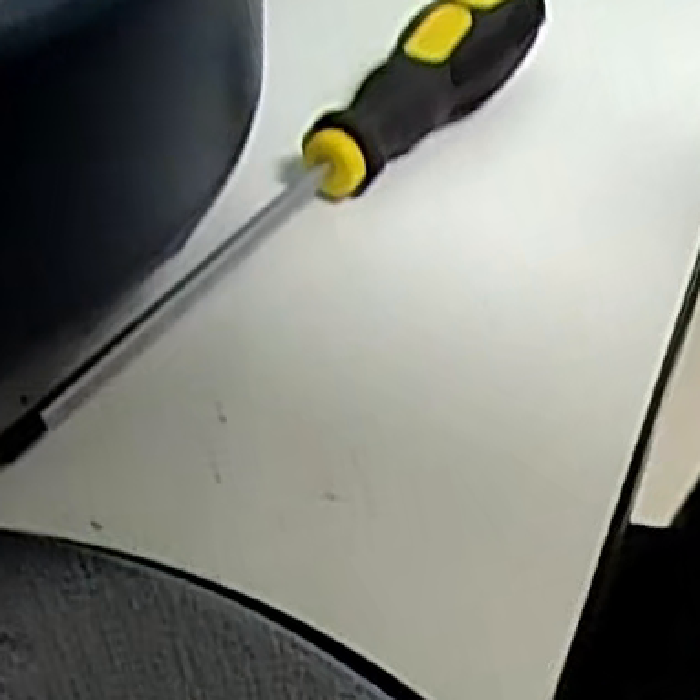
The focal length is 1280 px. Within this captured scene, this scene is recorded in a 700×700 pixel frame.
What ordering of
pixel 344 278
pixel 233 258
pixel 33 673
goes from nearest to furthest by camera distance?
pixel 33 673
pixel 233 258
pixel 344 278

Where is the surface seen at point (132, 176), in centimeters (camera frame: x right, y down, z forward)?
(-4.2, -3.4, 24.7)

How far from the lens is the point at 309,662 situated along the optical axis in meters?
0.191

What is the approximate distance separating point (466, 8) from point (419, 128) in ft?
0.131

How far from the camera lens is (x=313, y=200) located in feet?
1.090

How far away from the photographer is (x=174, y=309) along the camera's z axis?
287mm

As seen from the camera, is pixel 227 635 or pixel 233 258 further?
pixel 233 258

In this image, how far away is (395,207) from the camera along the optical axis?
35.2 centimetres

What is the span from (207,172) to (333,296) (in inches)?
2.75

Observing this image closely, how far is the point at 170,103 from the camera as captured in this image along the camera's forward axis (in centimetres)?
25.1

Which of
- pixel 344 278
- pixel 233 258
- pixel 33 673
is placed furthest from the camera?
pixel 344 278

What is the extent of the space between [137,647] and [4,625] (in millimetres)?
20

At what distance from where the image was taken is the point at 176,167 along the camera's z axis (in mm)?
261

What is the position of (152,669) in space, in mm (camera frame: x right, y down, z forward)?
(-29, 47, 185)

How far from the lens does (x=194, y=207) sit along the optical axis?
0.893 ft

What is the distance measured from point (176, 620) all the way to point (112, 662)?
1.3 centimetres

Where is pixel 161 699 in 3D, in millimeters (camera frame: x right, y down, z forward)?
(-27, 50, 181)

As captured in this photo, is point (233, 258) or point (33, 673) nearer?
point (33, 673)

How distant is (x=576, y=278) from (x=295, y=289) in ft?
0.427

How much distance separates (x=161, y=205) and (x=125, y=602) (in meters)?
0.094

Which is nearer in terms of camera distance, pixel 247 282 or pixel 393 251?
pixel 247 282

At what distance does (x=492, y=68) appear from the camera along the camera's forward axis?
0.366 meters

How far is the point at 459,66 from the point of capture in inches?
14.02
